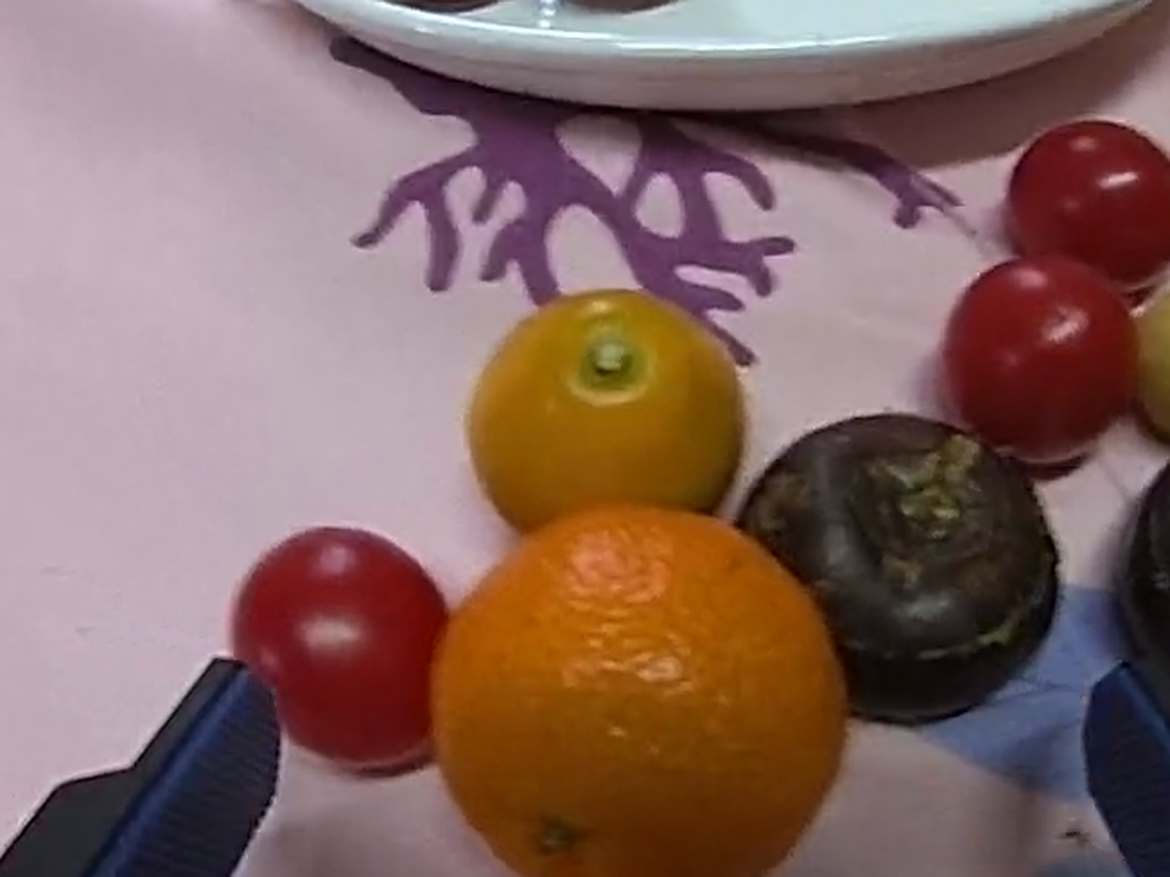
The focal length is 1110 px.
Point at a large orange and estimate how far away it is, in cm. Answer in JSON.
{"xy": [643, 694], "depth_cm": 10.1}
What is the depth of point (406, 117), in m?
0.204
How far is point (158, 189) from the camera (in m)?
0.207
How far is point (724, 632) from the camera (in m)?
0.106
